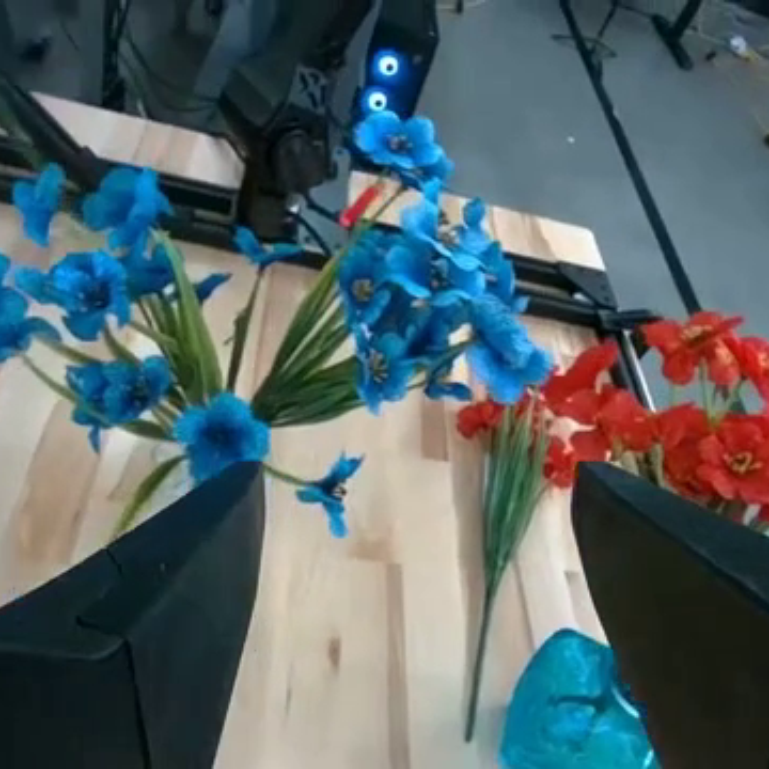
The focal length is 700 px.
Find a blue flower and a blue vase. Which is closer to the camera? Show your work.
Blue flower: pixel (218, 430), depth ≈ 26.0 cm
Blue vase: pixel (575, 727), depth ≈ 37.0 cm
Depths: 26.0 < 37.0
Closer: blue flower
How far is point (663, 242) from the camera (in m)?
2.65
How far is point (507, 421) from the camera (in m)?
0.58
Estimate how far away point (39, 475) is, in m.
0.47
